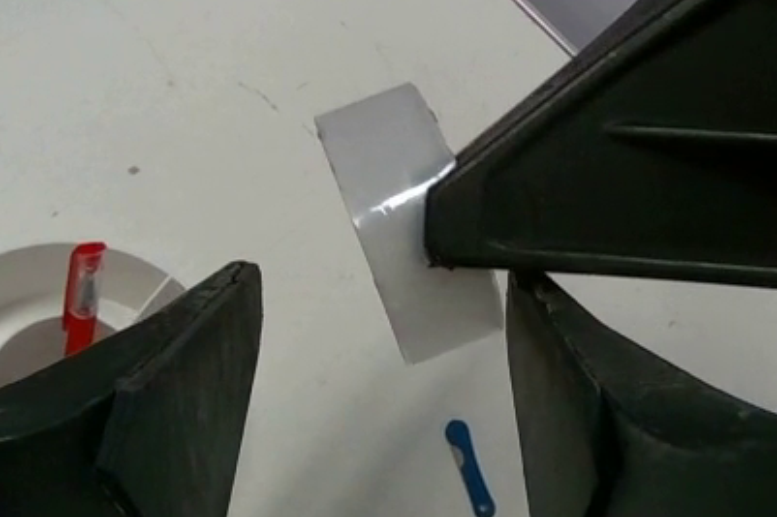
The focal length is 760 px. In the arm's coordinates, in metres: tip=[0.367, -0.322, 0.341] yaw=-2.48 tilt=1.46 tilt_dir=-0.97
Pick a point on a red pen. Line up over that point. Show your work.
Red pen: pixel (80, 308)
Where the gripper would land: (380, 280)
Error right in the picture: about -0.056 m
Error up in the picture: about 0.059 m, ignoring height (the point only appears below the landing spot because of the viewpoint)
Picture right, in the arm's axes = (cos(yaw), sin(yaw)) = (cos(-2.48), sin(-2.48)) = (-0.789, -0.614)
Picture up, in the arm's axes = (-sin(yaw), cos(yaw)) = (0.614, -0.789)
Move = error right * picture right + error up * picture up = -0.056 * (-0.789, -0.614) + 0.059 * (0.614, -0.789) = (0.080, -0.012) m
Target = tip + move = (0.367, -0.322) + (0.080, -0.012) = (0.447, -0.334) m
Length of the move = sqrt(0.080^2 + (-0.012)^2) = 0.081 m
Lined up before the move (within 0.02 m)? 0.081 >= 0.02, so no
